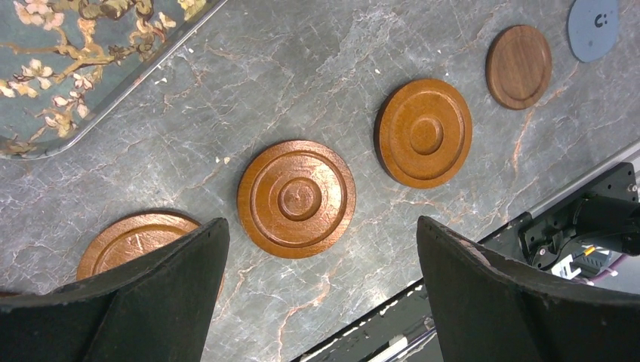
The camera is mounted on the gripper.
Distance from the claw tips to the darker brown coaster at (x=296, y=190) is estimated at 149 millimeters.
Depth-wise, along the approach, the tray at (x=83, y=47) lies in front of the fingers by 143 millimeters.
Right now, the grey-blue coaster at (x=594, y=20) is 449 millimeters from the gripper tips.
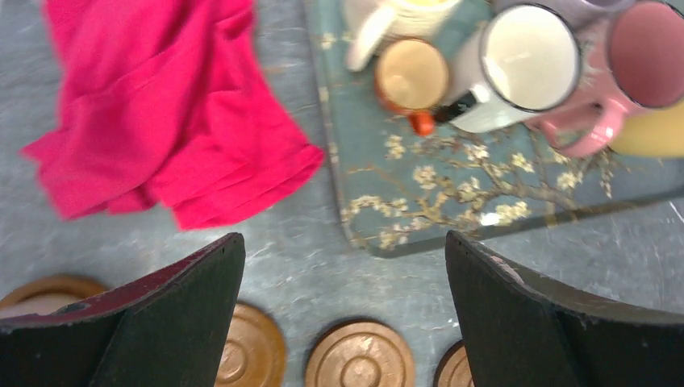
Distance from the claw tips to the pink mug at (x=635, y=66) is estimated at 314 millimeters.
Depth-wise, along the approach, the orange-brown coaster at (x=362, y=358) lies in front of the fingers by 12 millimeters.
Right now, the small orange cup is 217 millimeters from the gripper tips.
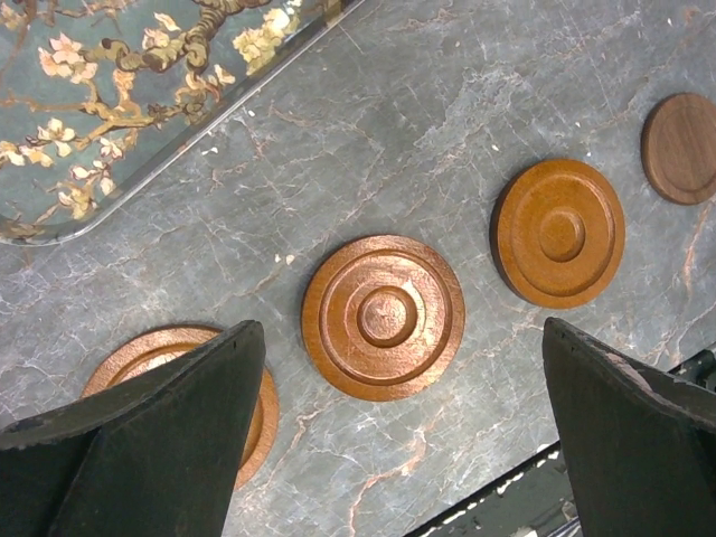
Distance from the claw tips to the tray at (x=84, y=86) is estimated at 239 millimeters.
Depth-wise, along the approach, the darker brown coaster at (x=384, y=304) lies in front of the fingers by 103 millimeters.
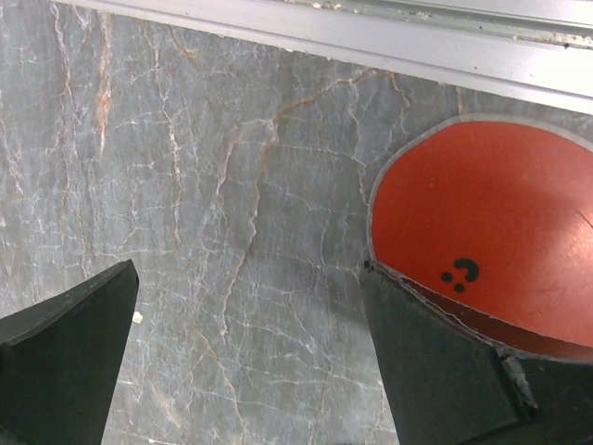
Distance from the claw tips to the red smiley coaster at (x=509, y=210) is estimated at 89 millimeters.
